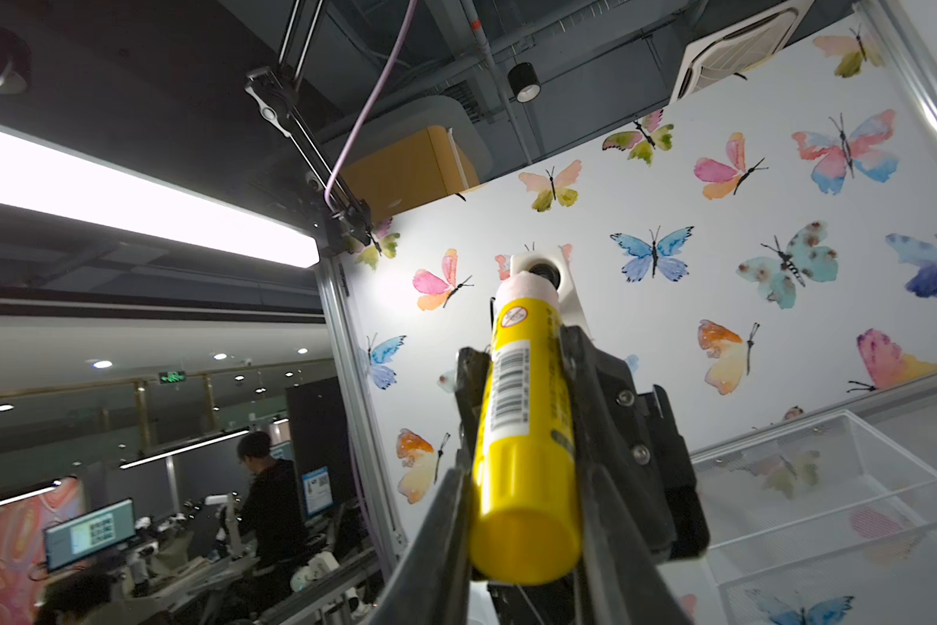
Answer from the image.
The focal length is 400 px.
(1) fingertips to the yellow cylindrical glue stick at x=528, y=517 under 1cm?
Solution: no
